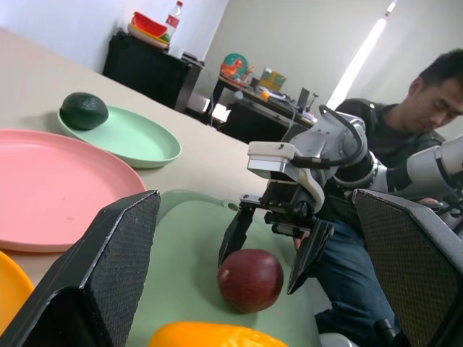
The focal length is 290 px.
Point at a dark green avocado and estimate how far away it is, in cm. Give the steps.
Pixel: (84, 111)
Edge pixels: (84, 92), (84, 129)
Size in the image = 129 − 92 = 37 px
Physical size ≈ 5.4 cm
Distance = focal length × physical size ÷ size in the image = 290 × 5.4 ÷ 37 = 42.3 cm
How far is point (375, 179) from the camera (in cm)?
41.5
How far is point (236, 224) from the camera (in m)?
0.302
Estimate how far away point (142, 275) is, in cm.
8.6
